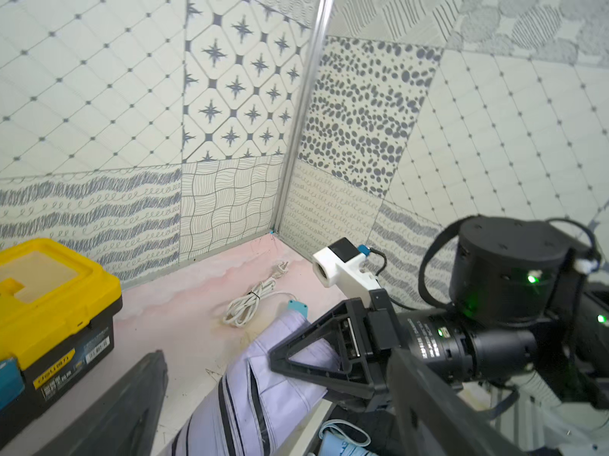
Question: Estimate the real-world distance between the surface at [91, 143] and the surface at [466, 348]. Report lengths in inches.
Answer: 23.2 in.

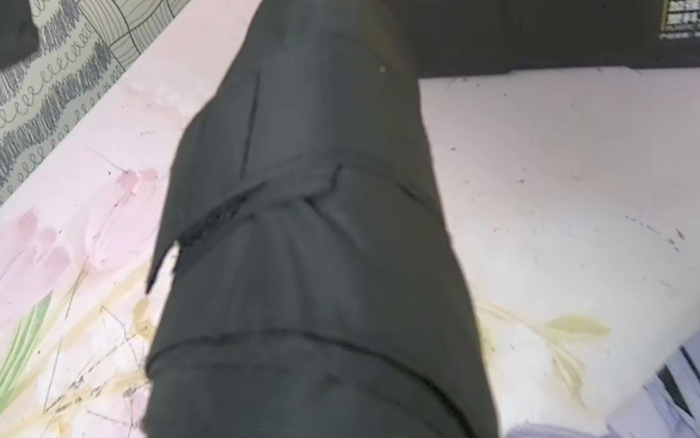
Question: Estimate the real-world distance between the surface at [450, 21] and the surface at [571, 6]. Report lengths in inches.
Answer: 2.7 in.

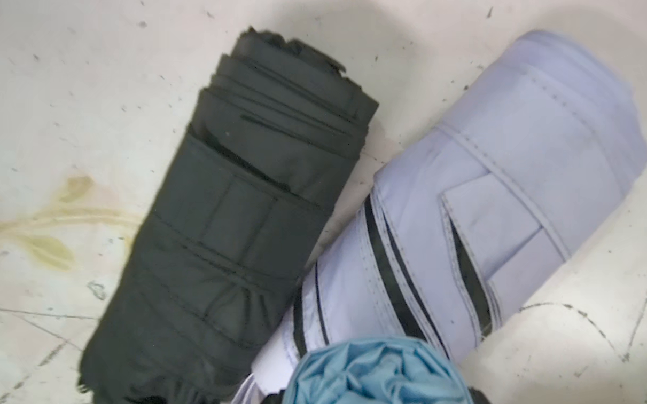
Question: Estimate the real-world distance between the surface at [435, 109] and the surface at [429, 327]. Report lengths in inches.
Answer: 3.3 in.

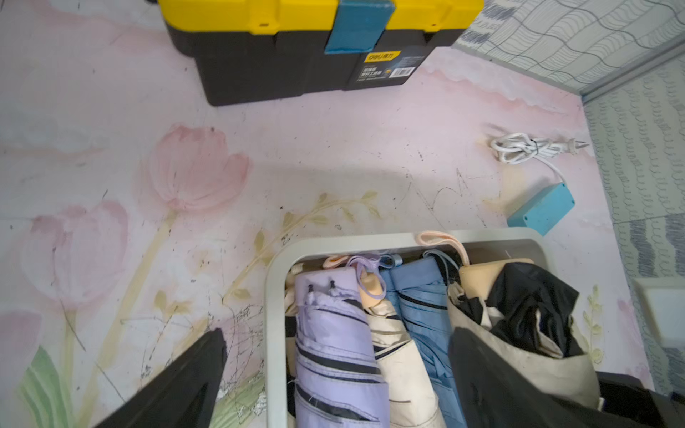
Question: Estimate the real-world distance between the surface at [525, 138] and the surface at [115, 84]. Report lengths in inches.
Answer: 25.3 in.

